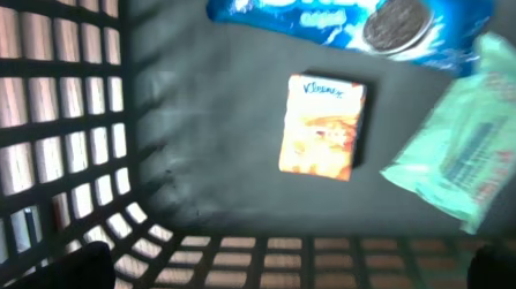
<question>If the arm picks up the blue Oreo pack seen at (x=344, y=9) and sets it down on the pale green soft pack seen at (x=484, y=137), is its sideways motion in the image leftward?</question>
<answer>no</answer>
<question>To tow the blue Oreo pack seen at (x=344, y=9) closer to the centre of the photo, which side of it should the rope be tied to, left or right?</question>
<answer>left</answer>
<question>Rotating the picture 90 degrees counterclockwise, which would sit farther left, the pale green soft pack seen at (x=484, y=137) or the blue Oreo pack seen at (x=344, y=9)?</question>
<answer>the blue Oreo pack</answer>
